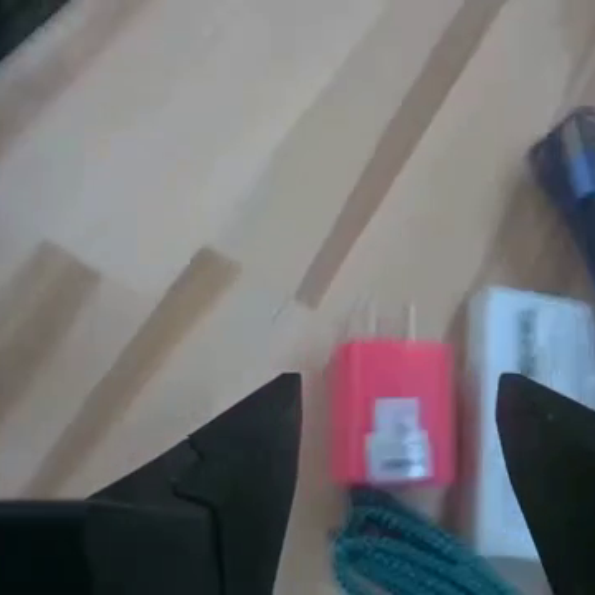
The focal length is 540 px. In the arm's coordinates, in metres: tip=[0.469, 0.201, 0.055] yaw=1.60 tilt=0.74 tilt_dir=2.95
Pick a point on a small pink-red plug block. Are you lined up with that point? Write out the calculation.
Small pink-red plug block: at (389, 410)
Where the gripper would land if lowered vertically: (361, 417)
Offset right in the image: about 0.007 m
Offset up in the image: about 0.002 m
Image right, in the arm's axes = (cos(yaw), sin(yaw)) = (cos(1.60), sin(1.60)) = (-0.029, 1.000)
Image up, in the arm's axes = (-sin(yaw), cos(yaw)) = (-1.000, -0.029)
Move = offset right * image right + offset up * image up = 0.007 * (-0.029, 1.000) + 0.002 * (-1.000, -0.029) = (-0.002, 0.007) m
New position = tip + move = (0.469, 0.201) + (-0.002, 0.007) = (0.467, 0.208) m
Length of the move = sqrt((-0.002)^2 + 0.007^2) = 0.007 m
Lined up (within 0.02 m)? 0.007 < 0.02, so yes
